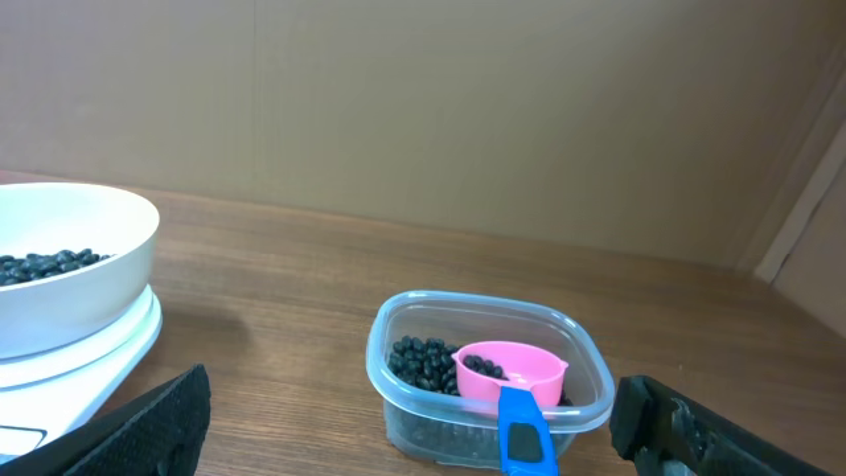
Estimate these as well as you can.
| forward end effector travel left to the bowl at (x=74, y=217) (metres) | 0.26 |
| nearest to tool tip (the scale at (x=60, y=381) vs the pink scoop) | pink scoop |
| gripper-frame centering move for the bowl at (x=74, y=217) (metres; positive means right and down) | (-0.29, 0.06) |
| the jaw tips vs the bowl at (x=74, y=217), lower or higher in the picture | lower |
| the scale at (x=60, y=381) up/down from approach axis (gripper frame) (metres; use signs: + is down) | 0.13 |
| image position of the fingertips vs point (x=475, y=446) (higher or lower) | higher |
